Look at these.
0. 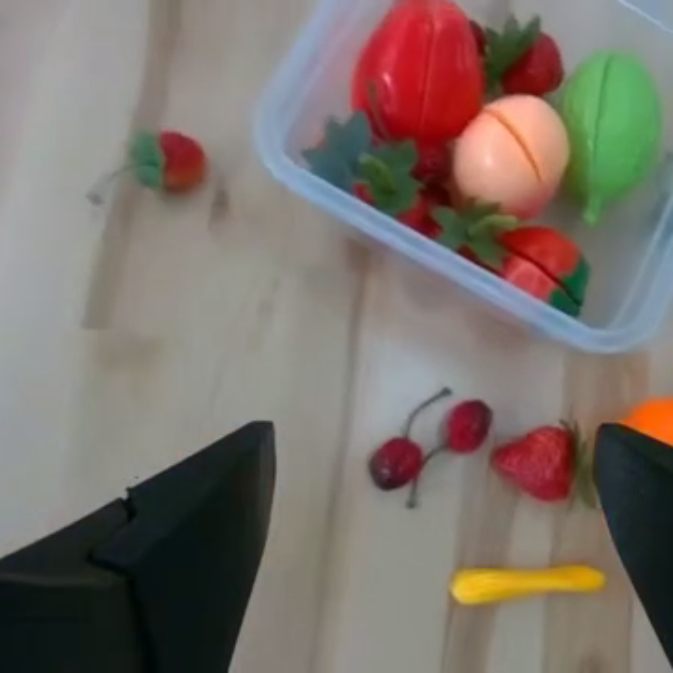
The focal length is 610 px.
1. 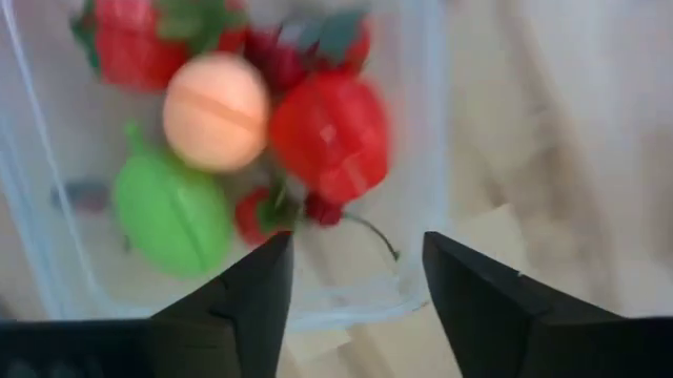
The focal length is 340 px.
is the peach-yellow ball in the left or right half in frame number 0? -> right
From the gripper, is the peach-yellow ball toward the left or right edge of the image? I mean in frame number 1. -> left
